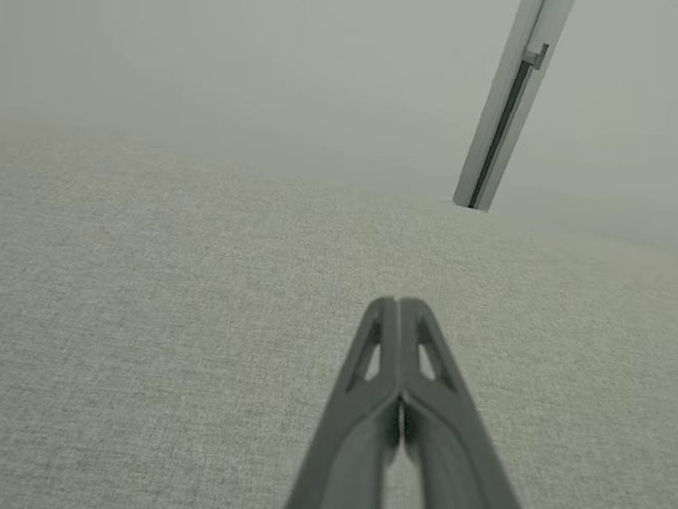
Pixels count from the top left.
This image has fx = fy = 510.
The nearer to the camera, of point (478, 57) and point (77, 449), is point (77, 449).
The picture puts point (62, 38) at a depth of 0.741 meters.
The picture puts point (542, 316) at a depth of 0.323 meters.
The distance from the camera to point (644, 399) comes out to 0.269 meters.
Point (261, 82) is at a depth of 0.746 meters.
The distance from the camera to point (171, 43) comes out to 0.731 meters.
Straight-line distance, point (478, 57) to point (644, 399): 0.560 meters.
